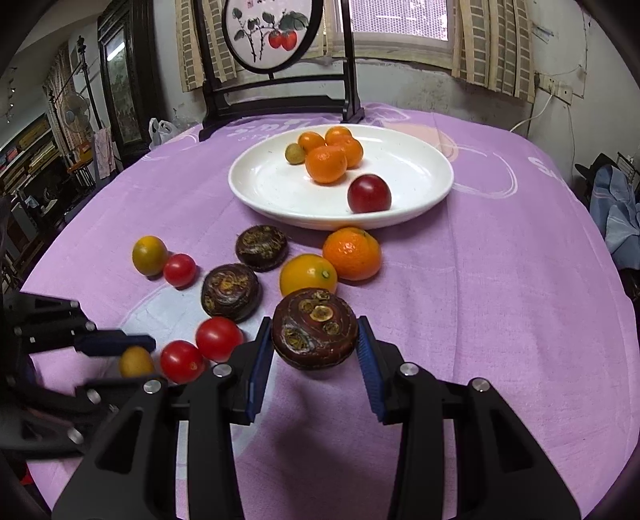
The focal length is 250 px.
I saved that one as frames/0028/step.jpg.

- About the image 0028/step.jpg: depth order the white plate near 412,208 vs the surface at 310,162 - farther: surface at 310,162
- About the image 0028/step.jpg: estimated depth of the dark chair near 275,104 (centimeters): 45.5
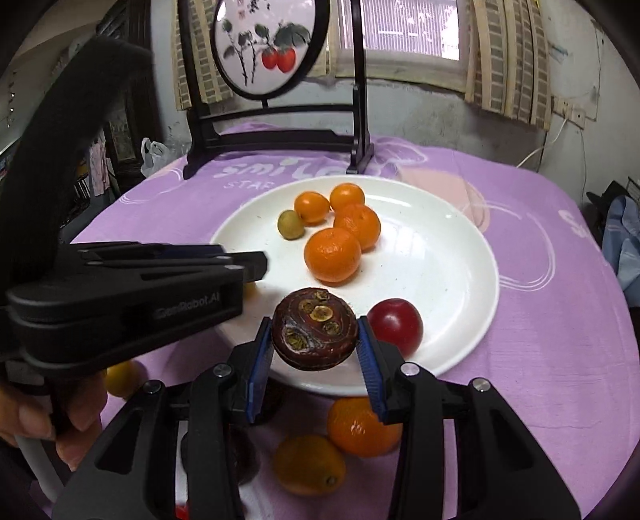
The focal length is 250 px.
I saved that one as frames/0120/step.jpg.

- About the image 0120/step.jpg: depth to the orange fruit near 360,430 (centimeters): 10.3
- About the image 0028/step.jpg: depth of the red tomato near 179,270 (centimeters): 18.3
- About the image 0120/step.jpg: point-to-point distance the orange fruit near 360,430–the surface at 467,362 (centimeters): 9.9
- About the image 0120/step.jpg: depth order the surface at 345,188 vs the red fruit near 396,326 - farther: surface at 345,188
